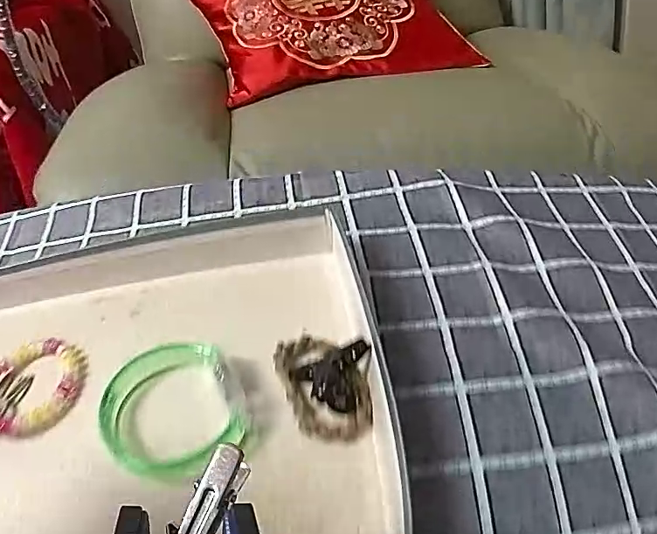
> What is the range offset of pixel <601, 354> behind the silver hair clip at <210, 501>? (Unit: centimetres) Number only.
15.9
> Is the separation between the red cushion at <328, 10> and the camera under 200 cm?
yes
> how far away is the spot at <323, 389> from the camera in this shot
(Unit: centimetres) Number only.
24.9
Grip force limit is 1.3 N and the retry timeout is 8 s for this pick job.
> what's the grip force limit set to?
1.3 N
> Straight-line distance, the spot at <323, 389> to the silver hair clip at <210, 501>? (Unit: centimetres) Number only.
13.3
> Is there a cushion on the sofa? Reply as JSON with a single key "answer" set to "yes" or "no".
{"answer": "yes"}
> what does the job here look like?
sorting small accessories in a tray
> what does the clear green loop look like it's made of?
It looks like flexible plastic tubing.
